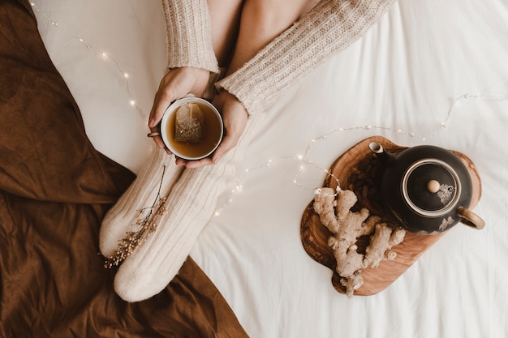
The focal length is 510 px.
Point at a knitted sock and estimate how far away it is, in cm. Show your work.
Pixel: (178, 226)
Edges: (126, 299), (259, 114)
Span in pixels = sqrt((259 - 126)^2 + (299 - 114)^2) = 228 px
Physical span: about 39.0 cm
Distance from the camera = focal length * physical span / span in pixels = 510 * 39.0 / 228 = 87.2 cm
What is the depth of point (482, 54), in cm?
89.2
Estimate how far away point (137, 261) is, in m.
0.858
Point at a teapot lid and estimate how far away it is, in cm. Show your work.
Pixel: (431, 187)
Edges: (408, 168), (454, 207)
Span in pixels = sqrt((454 - 408)^2 + (207 - 168)^2) = 60 px
Physical span: about 8.6 cm
Distance from the camera = focal length * physical span / span in pixels = 510 * 8.6 / 60 = 73.1 cm
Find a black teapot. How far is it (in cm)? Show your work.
Pixel: (426, 189)
Edges: (369, 147), (483, 227)
Span in pixels = sqrt((483 - 369)^2 + (227 - 147)^2) = 139 px
Physical span: about 20.0 cm
Distance from the camera = focal length * physical span / span in pixels = 510 * 20.0 / 139 = 73.4 cm
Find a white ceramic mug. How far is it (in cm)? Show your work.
Pixel: (206, 134)
Edges: (161, 130), (223, 130)
Span in pixels = 223 - 161 = 62 px
Physical span: about 8.9 cm
Distance from the camera = focal length * physical span / span in pixels = 510 * 8.9 / 62 = 73.2 cm
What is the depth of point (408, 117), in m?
0.896
